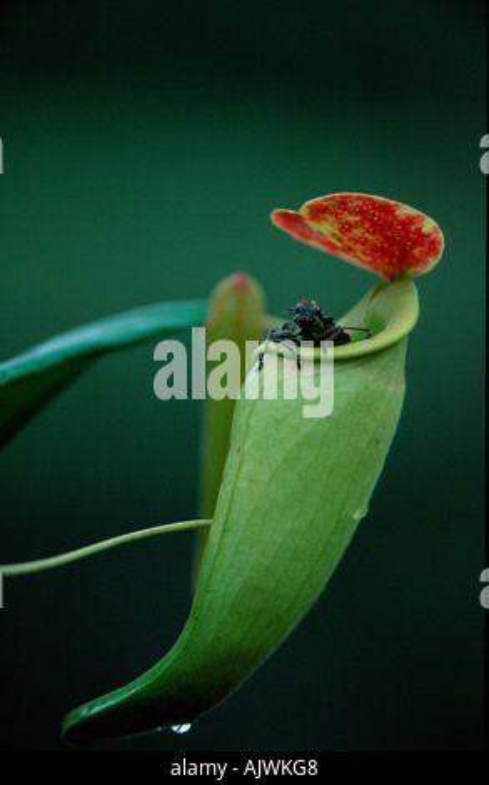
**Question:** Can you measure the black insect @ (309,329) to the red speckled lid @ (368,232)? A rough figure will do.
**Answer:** ~1 inch.

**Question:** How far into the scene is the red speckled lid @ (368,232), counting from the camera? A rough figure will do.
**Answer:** ~10 inches.

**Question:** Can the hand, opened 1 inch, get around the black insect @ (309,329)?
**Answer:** Yes.

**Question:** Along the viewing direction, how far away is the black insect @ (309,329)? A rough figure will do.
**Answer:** ~9 inches.

